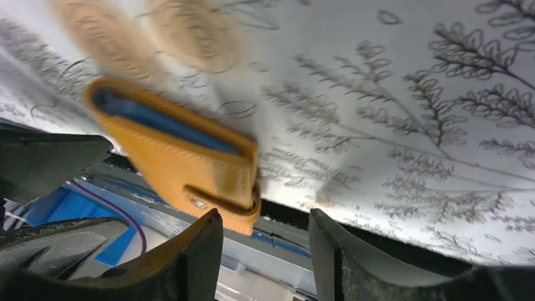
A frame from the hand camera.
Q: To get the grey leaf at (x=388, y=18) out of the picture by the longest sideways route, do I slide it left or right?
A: Left
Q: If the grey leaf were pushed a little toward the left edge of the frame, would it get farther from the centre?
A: No
